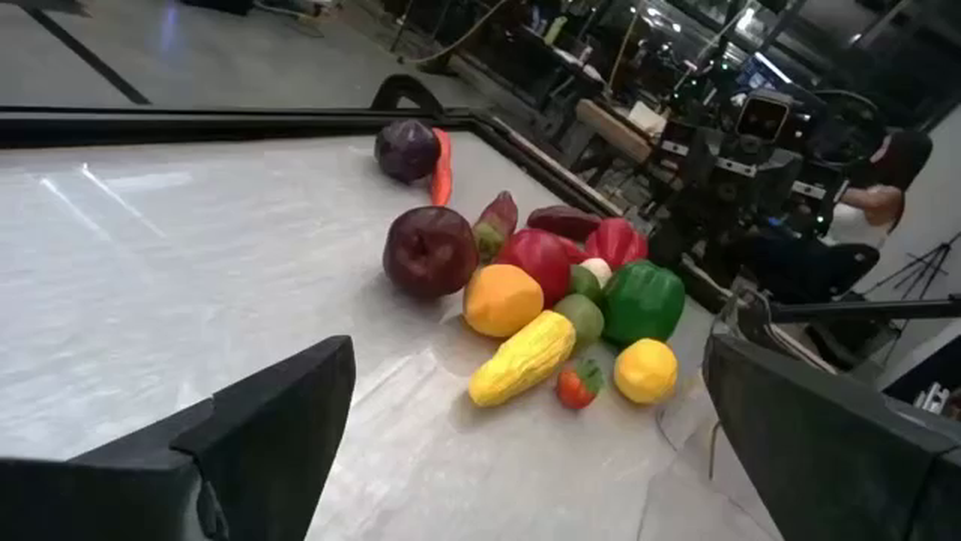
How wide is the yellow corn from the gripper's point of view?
3 cm
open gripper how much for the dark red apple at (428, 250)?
7 cm
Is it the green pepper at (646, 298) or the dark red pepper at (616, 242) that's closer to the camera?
the green pepper
